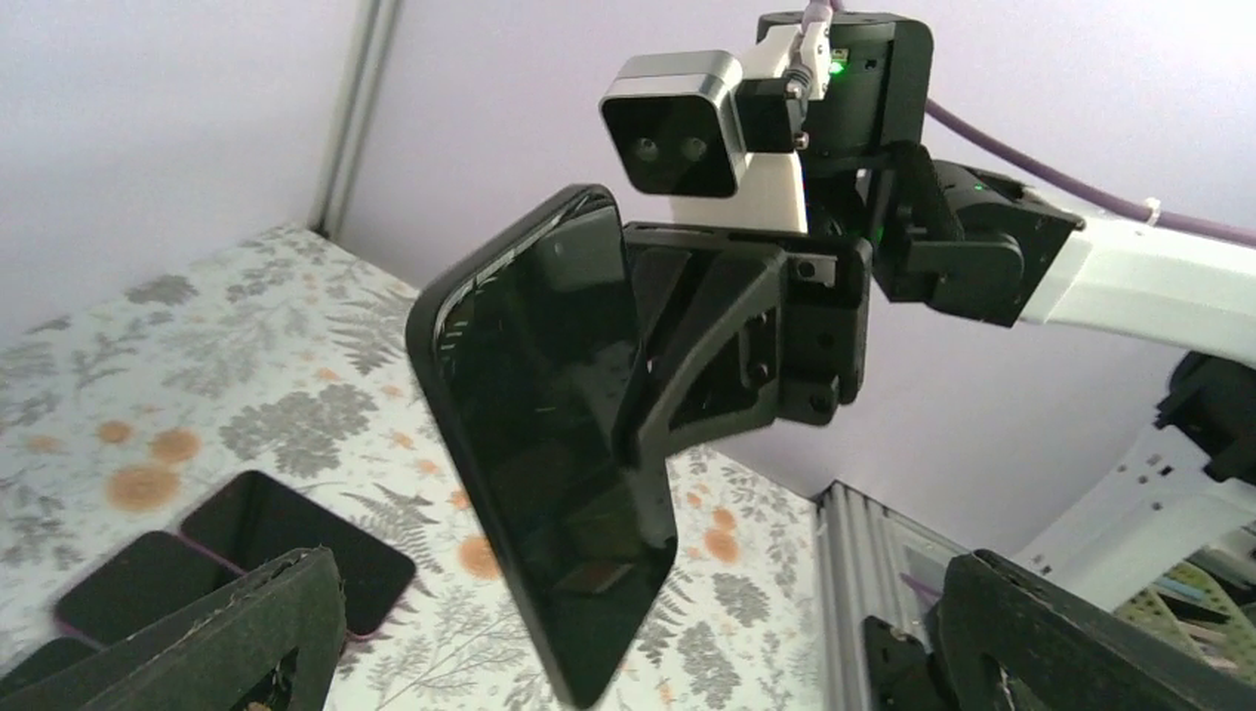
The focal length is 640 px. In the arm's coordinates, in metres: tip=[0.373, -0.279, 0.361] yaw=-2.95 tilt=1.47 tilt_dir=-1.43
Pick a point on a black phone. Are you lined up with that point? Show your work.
Black phone: pixel (520, 326)
Where the gripper would land if it went straight down: below the picture
Gap right in the picture ≈ -0.029 m
Gap up in the picture ≈ 0.057 m
Picture right, in the arm's axes = (cos(yaw), sin(yaw)) = (cos(-2.95), sin(-2.95)) = (-0.982, -0.190)
Picture up, in the arm's axes = (-sin(yaw), cos(yaw)) = (0.190, -0.982)
Move = gap right × picture right + gap up × picture up = -0.029 × (-0.982, -0.190) + 0.057 × (0.190, -0.982) = (0.039, -0.050) m
Target = tip + move = (0.373, -0.279) + (0.039, -0.050) = (0.412, -0.329) m
Length of the move = √(0.039² + (-0.050)²) = 0.063 m
Lined up (within 0.02 m)? 0.063 ≥ 0.02, so no
